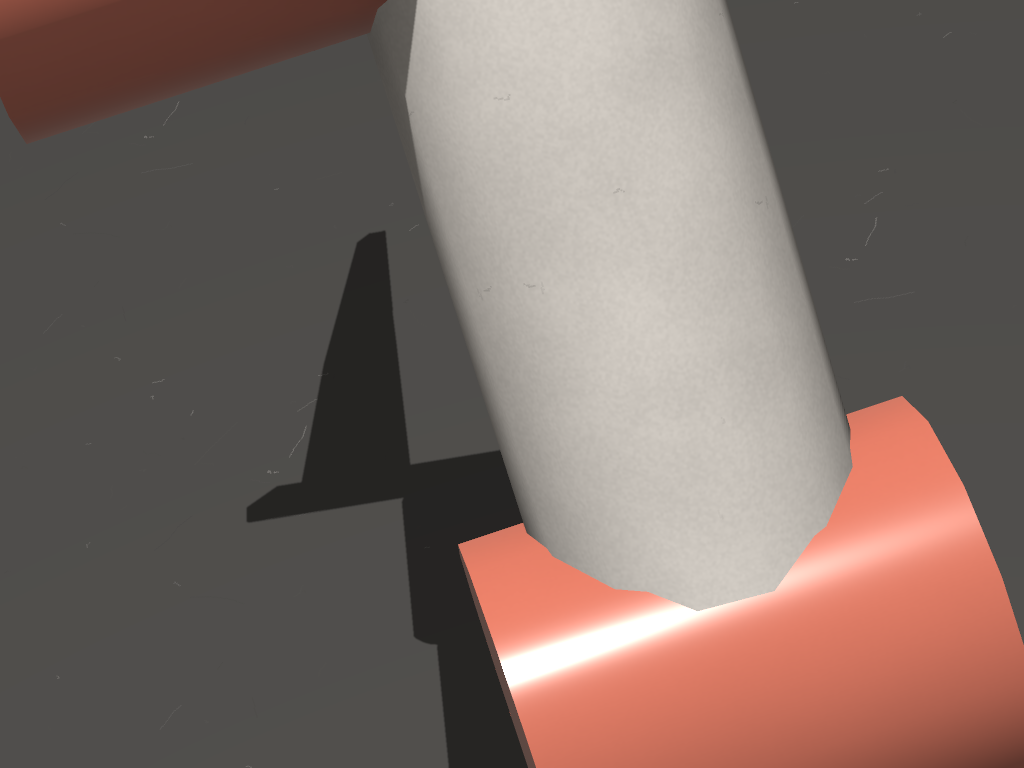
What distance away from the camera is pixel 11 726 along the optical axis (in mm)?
784

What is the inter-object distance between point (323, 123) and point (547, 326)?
0.52 metres

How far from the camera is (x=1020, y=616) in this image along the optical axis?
739 millimetres

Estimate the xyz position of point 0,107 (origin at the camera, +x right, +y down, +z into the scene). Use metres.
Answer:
(-0.171, -0.093, 0.997)

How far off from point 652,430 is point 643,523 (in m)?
0.01

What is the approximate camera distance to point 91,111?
43.8cm

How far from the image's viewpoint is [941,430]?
79.3 centimetres

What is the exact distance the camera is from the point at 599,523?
0.45 m

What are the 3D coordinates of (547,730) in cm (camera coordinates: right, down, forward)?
(0.5, 5.1, 44.1)

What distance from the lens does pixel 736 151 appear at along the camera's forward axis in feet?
1.44

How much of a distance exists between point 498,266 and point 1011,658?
97mm

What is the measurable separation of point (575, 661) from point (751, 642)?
2.6 centimetres

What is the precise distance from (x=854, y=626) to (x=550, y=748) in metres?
0.05

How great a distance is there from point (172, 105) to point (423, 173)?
21.37 inches

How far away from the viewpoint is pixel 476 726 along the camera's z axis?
75.0 centimetres

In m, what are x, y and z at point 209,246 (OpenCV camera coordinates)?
(-0.093, -0.042, 0.917)

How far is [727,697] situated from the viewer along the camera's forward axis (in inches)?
17.43

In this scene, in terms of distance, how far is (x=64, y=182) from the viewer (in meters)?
0.96
